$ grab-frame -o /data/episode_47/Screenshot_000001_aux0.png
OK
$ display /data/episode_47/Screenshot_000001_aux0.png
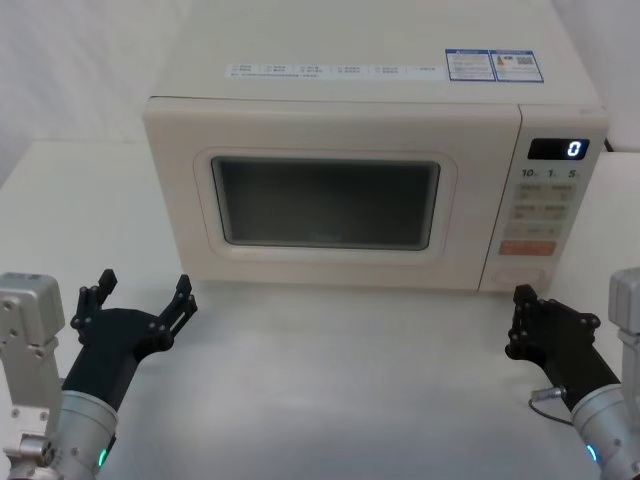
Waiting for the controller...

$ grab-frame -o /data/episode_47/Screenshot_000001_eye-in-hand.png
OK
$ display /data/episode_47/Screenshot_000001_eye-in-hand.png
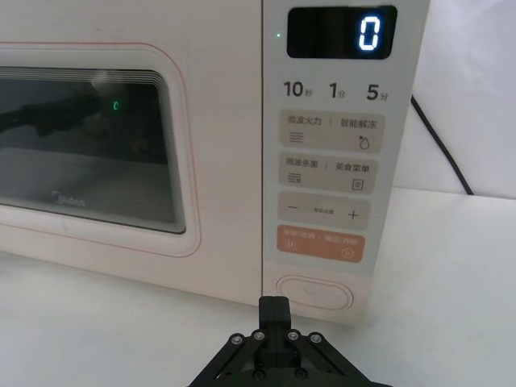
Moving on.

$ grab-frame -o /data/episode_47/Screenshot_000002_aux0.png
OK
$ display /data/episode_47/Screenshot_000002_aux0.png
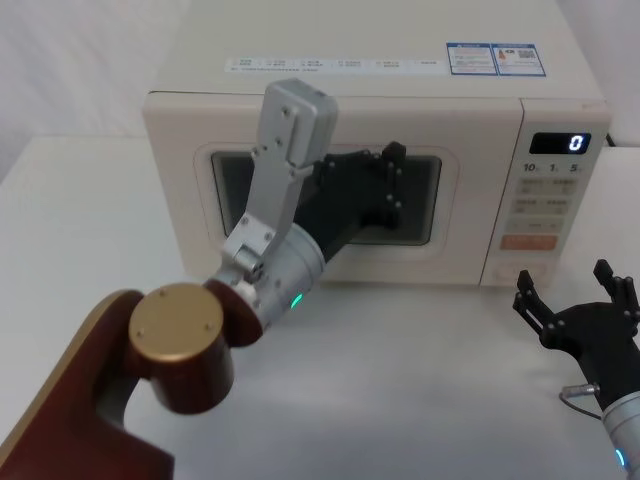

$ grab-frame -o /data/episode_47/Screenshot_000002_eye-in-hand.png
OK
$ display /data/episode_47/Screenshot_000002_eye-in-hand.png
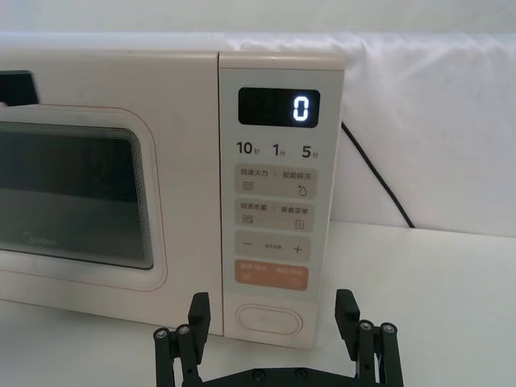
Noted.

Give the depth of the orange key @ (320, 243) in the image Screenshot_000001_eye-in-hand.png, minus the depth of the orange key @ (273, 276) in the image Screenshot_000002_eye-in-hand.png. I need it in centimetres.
-3.5 centimetres
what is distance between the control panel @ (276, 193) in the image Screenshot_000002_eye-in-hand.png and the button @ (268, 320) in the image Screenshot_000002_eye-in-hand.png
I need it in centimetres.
11.5 centimetres
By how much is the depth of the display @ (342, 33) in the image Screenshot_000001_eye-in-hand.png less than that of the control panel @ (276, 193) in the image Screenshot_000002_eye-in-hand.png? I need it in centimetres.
6.8 centimetres
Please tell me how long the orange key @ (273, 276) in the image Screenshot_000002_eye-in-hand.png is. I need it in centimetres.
5.8 centimetres
